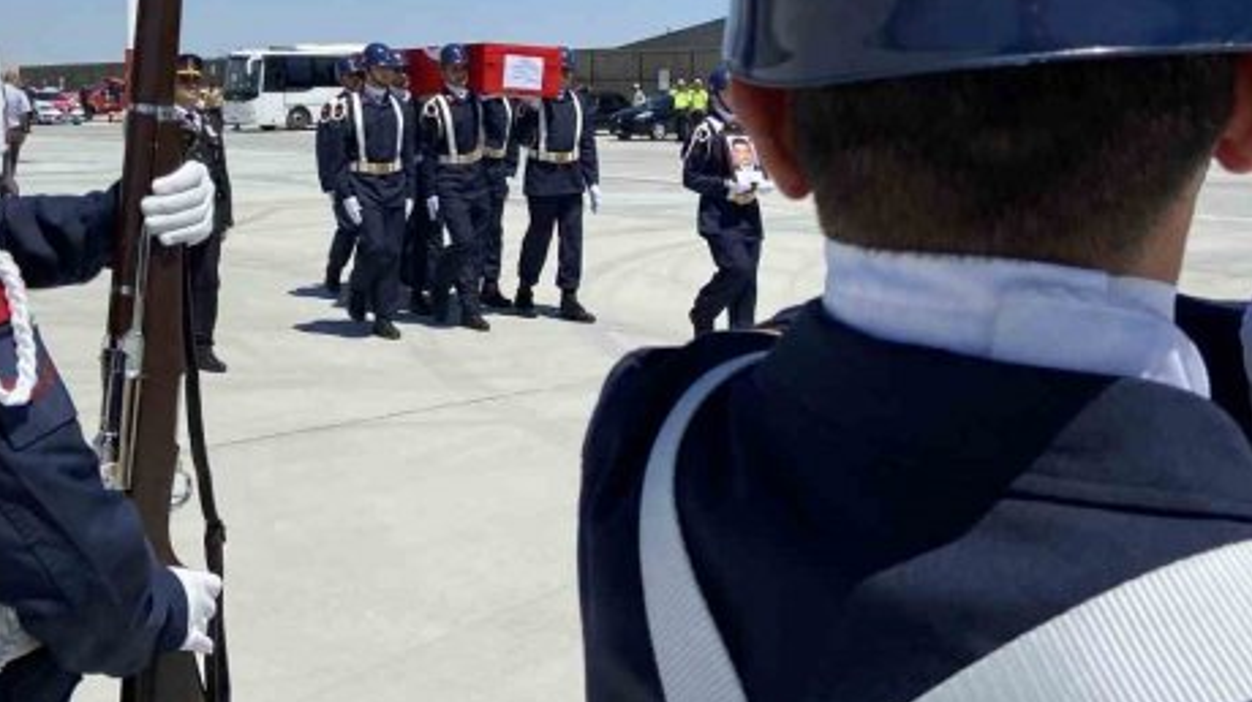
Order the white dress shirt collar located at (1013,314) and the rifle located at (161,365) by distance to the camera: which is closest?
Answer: The white dress shirt collar is nearer.
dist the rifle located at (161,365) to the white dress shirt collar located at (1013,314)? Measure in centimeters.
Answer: Roughly 116.3 cm in a straight line.
